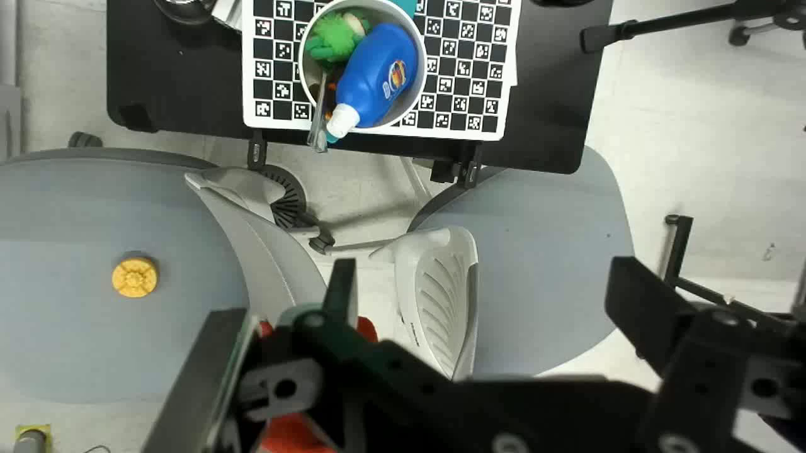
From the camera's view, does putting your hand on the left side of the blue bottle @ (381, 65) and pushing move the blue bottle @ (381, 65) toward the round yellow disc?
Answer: no
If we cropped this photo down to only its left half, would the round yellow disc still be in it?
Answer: yes
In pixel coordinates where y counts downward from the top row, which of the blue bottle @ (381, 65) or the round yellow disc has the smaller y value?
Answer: the blue bottle
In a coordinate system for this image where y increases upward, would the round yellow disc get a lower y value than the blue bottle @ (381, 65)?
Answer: yes
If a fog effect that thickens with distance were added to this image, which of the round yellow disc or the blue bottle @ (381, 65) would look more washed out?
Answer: the round yellow disc
